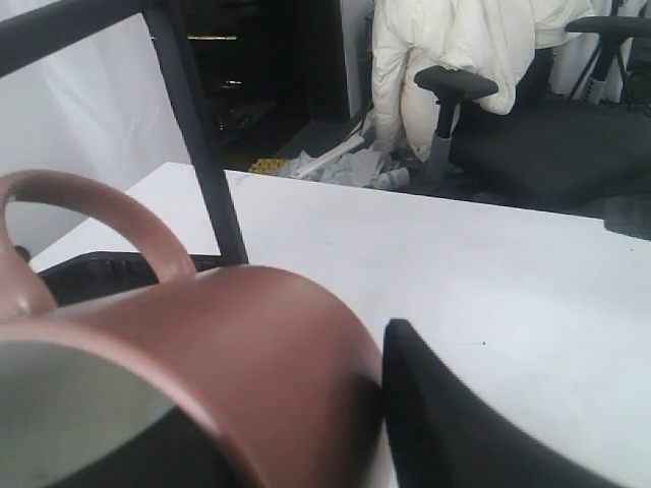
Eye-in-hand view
- distance camera to the point at (548,318): 43.5 cm
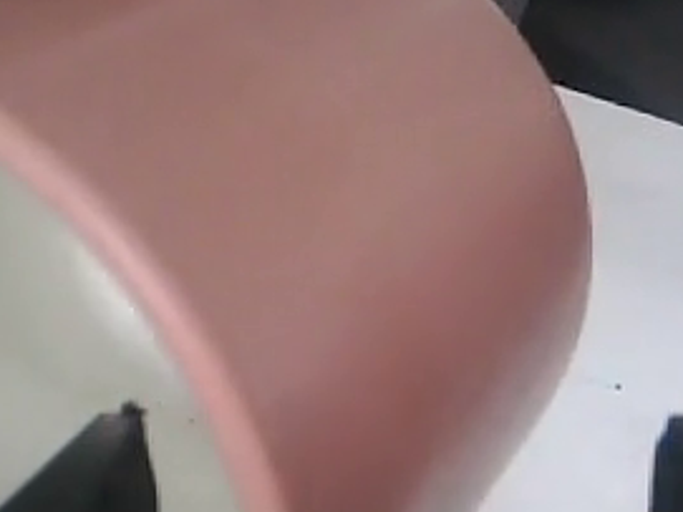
- distance camera to the point at (56,498): 9.9 cm
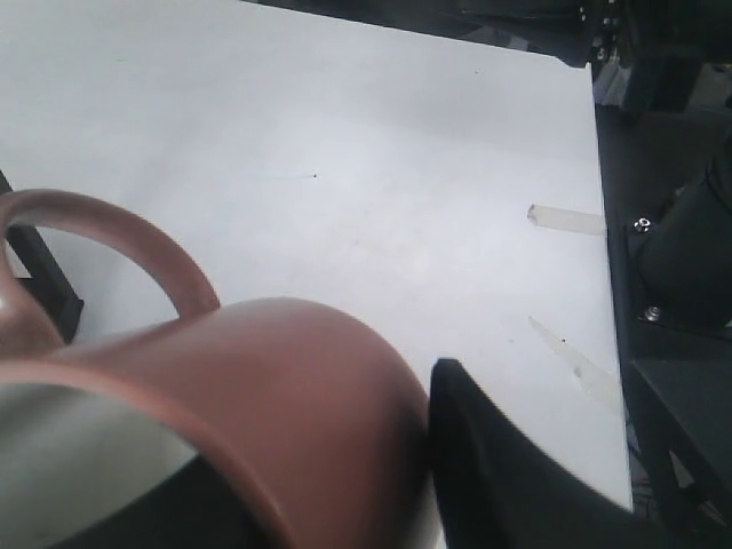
- distance camera to the point at (577,466): 29.4 cm
